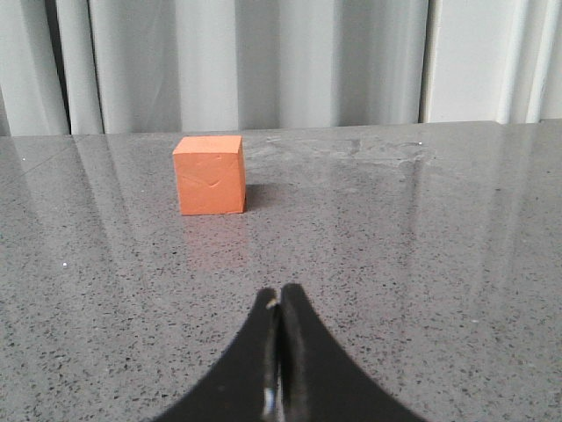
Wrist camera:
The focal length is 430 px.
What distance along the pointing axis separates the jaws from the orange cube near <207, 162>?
Roughly 11.2 inches.
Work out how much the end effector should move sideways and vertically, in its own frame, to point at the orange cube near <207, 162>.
Left: 2.7 inches, down: 1.4 inches.
